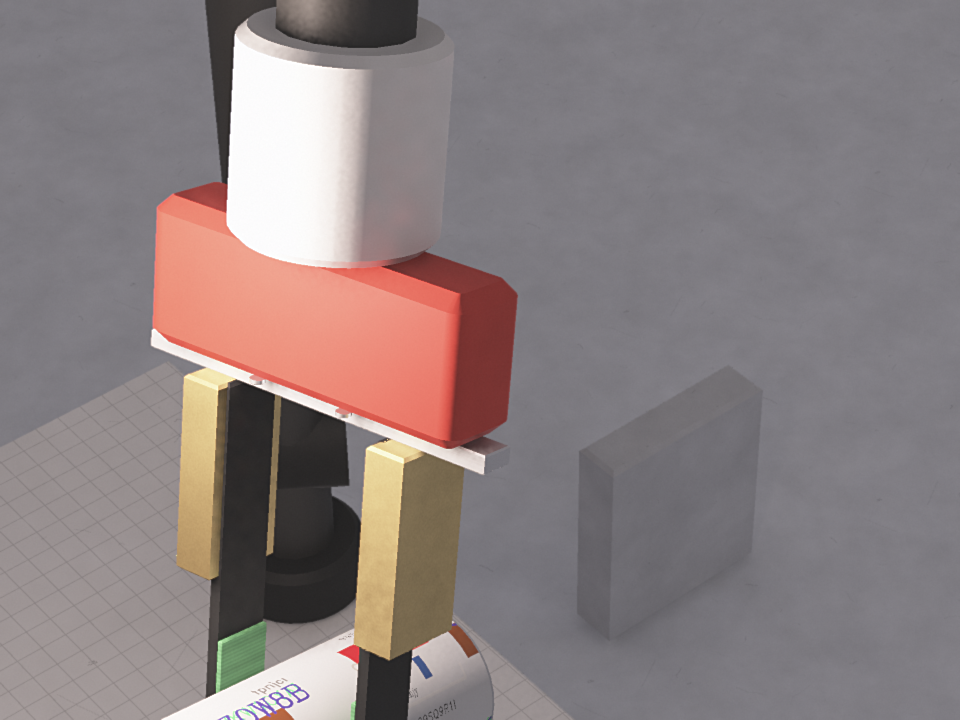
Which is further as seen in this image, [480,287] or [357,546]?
[357,546]

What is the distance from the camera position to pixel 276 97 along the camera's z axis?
0.80 meters

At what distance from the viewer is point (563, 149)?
3.17 metres

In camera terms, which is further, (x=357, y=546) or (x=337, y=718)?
(x=357, y=546)

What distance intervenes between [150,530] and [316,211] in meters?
0.72

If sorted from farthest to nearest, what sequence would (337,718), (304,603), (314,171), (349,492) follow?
1. (349,492)
2. (304,603)
3. (337,718)
4. (314,171)

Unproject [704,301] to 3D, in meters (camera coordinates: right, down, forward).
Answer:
(0.230, -0.060, 2.976)

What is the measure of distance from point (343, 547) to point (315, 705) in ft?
1.85

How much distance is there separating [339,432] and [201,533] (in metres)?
0.50

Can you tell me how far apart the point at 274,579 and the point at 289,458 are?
0.250 feet

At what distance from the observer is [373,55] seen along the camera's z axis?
0.80 meters

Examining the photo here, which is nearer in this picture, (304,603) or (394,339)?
(394,339)

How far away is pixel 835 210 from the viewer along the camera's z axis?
3.09 meters

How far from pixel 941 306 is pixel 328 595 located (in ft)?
5.34

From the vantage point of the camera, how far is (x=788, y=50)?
3.31 m

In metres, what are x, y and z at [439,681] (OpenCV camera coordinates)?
(-0.013, 0.102, 0.917)

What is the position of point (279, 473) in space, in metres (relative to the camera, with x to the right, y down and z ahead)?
(-0.096, 0.054, 1.392)

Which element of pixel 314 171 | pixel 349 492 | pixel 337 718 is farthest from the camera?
pixel 349 492

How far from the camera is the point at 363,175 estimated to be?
80.5 cm

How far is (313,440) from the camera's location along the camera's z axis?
4.552 ft

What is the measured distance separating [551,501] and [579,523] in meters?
0.20

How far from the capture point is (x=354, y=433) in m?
2.83

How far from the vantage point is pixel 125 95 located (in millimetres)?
3259
